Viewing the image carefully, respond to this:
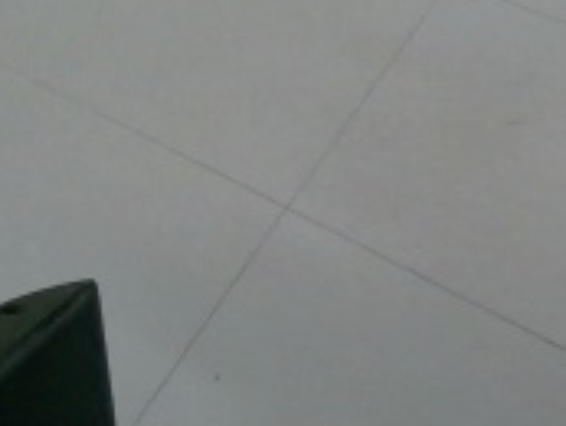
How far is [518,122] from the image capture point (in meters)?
0.197

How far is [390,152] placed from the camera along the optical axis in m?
0.201

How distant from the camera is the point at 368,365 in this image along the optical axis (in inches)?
6.83

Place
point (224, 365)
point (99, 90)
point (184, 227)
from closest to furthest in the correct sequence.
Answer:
point (224, 365)
point (184, 227)
point (99, 90)

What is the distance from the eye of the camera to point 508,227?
18.3 centimetres

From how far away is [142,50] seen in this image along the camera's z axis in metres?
0.236

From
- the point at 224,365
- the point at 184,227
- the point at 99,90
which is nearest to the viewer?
the point at 224,365

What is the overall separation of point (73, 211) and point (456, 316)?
0.367 ft

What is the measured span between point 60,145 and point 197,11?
6.1cm

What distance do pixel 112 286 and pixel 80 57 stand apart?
0.269 feet

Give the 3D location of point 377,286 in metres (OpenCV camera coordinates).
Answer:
(0.025, 0.019, 0.183)

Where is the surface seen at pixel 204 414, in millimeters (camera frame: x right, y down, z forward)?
(-19, 50, 177)

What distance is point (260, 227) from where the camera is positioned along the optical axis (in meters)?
0.198

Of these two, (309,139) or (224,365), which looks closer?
(224,365)

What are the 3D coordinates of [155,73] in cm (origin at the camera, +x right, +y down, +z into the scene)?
(-3.8, -4.2, 23.1)

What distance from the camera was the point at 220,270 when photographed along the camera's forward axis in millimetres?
195

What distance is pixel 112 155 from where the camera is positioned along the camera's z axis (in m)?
0.219

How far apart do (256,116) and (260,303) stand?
5.9 centimetres

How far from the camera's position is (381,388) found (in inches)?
6.70

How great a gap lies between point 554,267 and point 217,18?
13.2 cm

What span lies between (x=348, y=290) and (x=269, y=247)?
25 millimetres

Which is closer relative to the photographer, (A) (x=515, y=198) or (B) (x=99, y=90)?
(A) (x=515, y=198)

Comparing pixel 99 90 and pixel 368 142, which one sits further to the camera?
pixel 99 90
